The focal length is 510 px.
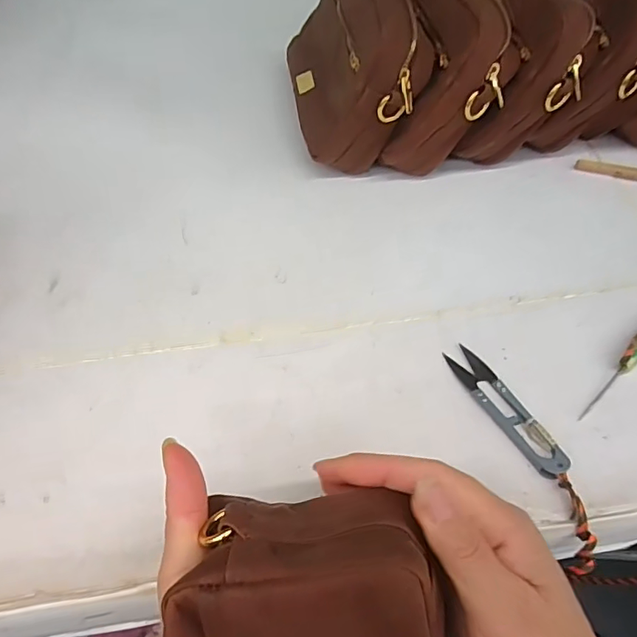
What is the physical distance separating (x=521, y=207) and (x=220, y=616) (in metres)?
0.398

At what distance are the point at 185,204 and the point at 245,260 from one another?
0.307 feet

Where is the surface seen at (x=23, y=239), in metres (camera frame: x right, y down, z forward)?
(-0.251, -0.066, 0.431)

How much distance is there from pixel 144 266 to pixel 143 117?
0.214 meters

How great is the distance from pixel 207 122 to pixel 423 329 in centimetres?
32.4

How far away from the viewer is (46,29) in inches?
25.61

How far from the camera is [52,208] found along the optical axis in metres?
0.459

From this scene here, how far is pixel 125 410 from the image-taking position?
12.90 inches

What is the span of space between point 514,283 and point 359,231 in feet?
0.421

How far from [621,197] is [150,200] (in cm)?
41.0

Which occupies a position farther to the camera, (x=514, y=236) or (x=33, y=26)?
(x=33, y=26)

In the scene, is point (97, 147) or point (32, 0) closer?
point (97, 147)

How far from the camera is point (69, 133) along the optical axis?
0.528m

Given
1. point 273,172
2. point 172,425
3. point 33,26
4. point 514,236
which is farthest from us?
point 33,26

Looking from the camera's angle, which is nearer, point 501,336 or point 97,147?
point 501,336

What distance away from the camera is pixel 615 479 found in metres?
0.308

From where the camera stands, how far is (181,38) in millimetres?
619

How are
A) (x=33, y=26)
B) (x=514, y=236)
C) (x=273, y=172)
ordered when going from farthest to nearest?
(x=33, y=26)
(x=273, y=172)
(x=514, y=236)

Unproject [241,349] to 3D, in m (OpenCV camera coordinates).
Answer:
(-0.054, 0.023, 0.356)

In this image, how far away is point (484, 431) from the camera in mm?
318

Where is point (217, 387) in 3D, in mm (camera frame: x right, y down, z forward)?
(-68, 47, 336)

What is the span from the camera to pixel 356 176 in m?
0.480

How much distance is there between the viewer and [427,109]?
16.64 inches
